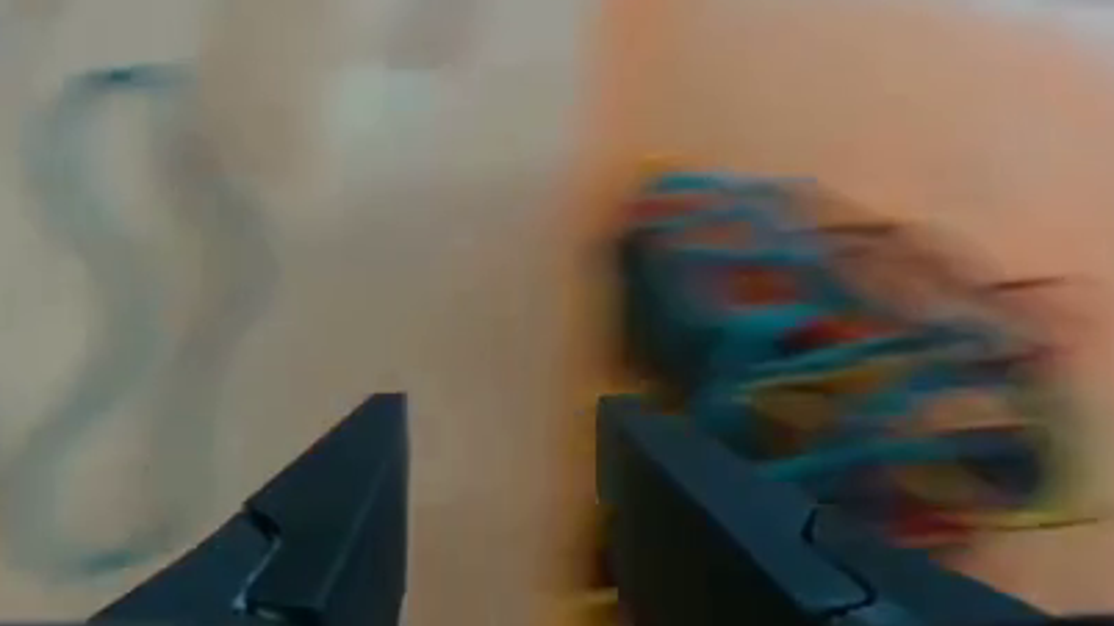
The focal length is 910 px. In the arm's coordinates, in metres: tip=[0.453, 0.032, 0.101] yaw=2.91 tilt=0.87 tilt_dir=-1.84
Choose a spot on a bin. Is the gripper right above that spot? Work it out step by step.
Bin: pixel (1107, 236)
Spot straight below the gripper: (464, 604)
Offset right in the image ≈ 0.194 m
Offset up in the image ≈ 0.106 m
Image right, in the arm's axes = (cos(yaw), sin(yaw)) = (cos(2.91), sin(2.91)) = (-0.973, 0.230)
Image up, in the arm's axes = (-sin(yaw), cos(yaw)) = (-0.230, -0.973)
Move = offset right × image right + offset up × image up = 0.194 × (-0.973, 0.230) + 0.106 × (-0.230, -0.973) = (-0.213, -0.059) m
Goal = tip + move = (0.453, 0.032) + (-0.213, -0.059) = (0.240, -0.027) m
Length of the move = √((-0.213)² + (-0.059)²) = 0.221 m
Lined up (within 0.02 m)? 0.221 ≥ 0.02, so no
